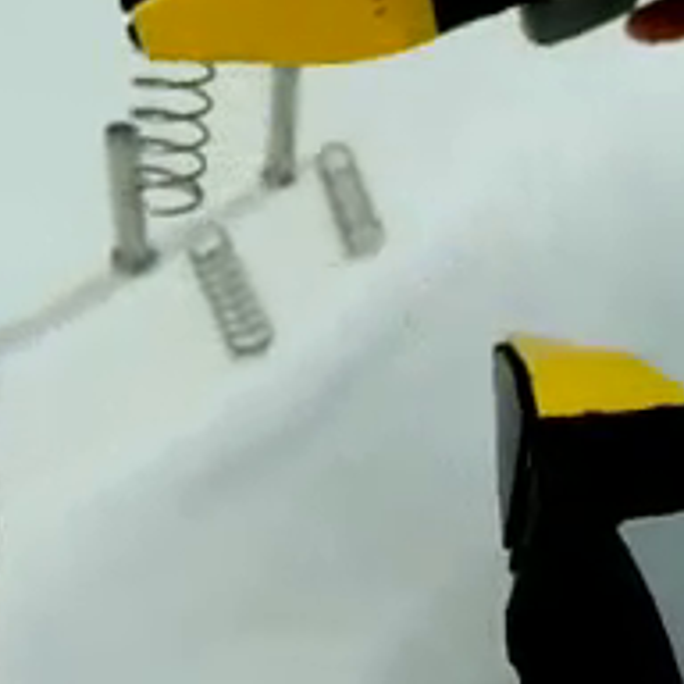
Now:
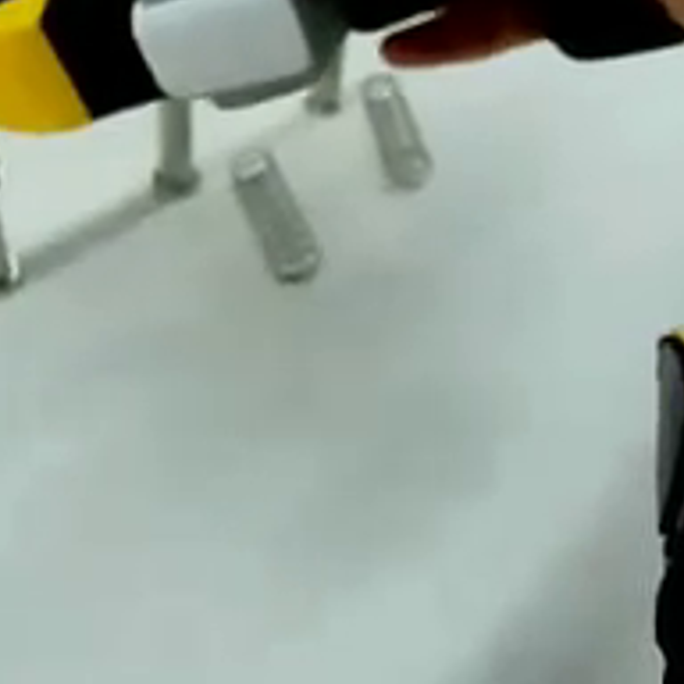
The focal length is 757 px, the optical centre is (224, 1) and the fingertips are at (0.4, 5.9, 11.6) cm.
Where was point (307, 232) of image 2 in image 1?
[260, 307]
